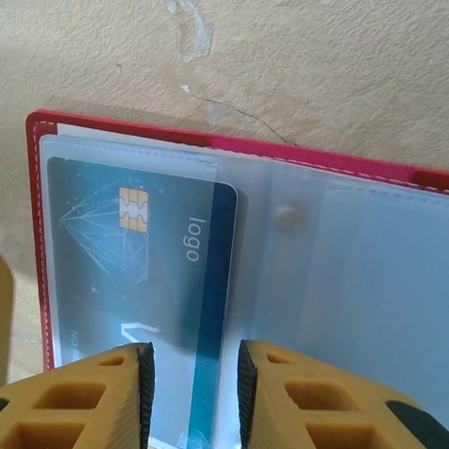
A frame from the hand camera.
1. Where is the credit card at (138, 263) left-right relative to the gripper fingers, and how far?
Just about 16 millimetres left.
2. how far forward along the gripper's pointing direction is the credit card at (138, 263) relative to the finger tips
16 millimetres in the pointing direction.
